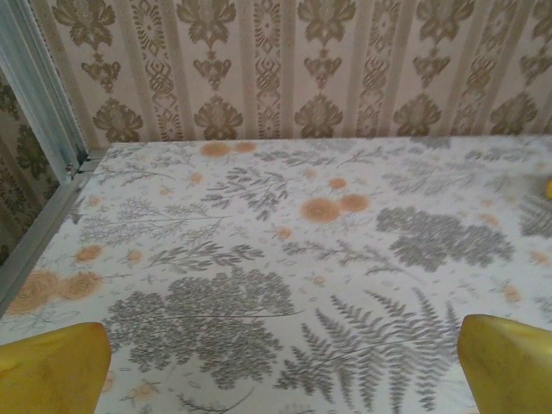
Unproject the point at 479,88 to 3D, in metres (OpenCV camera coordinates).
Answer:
(0.279, -0.162, 0.477)

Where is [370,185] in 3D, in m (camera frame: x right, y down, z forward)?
(0.112, -0.025, 0.417)

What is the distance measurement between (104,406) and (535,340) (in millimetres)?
257

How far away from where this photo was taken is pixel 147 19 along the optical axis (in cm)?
41.4

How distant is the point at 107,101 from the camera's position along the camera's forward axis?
476 millimetres

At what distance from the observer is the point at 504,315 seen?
0.28 m

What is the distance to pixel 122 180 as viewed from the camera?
1.406 feet

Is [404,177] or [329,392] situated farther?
[404,177]

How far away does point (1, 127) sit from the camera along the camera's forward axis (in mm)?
400

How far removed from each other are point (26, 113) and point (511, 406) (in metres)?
0.53

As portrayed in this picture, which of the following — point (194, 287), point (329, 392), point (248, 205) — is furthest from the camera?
point (248, 205)

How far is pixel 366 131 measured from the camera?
51.5 cm

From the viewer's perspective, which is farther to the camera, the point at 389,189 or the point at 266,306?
the point at 389,189

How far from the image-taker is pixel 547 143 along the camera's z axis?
489 mm

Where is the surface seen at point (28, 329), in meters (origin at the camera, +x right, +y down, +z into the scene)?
(-0.198, 0.098, 0.277)

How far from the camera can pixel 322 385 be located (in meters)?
0.24

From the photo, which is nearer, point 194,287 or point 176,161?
point 194,287

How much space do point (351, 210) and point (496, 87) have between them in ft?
0.96

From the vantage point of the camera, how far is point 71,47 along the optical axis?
1.410 feet

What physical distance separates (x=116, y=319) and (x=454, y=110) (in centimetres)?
49.5

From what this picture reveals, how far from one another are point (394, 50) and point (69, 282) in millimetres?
449

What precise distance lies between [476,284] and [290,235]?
0.17m

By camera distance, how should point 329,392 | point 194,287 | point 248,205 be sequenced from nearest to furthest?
point 329,392, point 194,287, point 248,205
